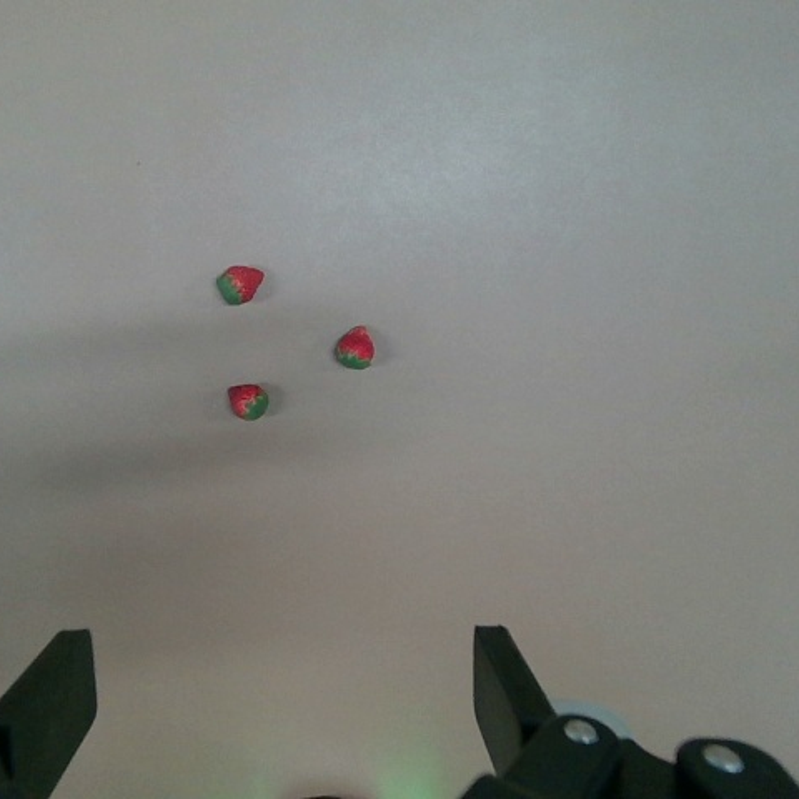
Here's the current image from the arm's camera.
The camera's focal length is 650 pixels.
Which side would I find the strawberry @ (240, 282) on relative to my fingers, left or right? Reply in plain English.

Left, as far as I can tell.

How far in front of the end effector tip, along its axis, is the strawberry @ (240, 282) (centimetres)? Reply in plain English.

40.5 cm in the pointing direction.

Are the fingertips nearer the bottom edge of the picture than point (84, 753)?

No.

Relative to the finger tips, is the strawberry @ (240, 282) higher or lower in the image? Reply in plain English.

The strawberry @ (240, 282) is higher in the image.

